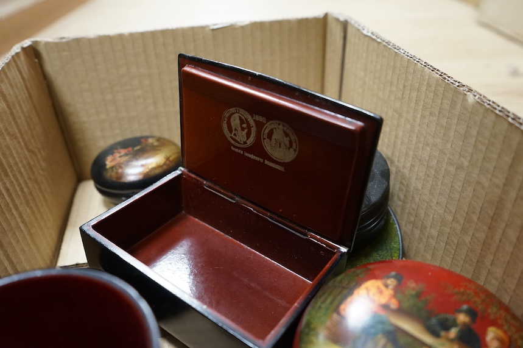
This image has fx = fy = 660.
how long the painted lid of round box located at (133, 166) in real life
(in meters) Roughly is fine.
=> It comes to about 0.06m.
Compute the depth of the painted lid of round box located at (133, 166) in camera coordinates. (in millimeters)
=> Maybe 467mm.
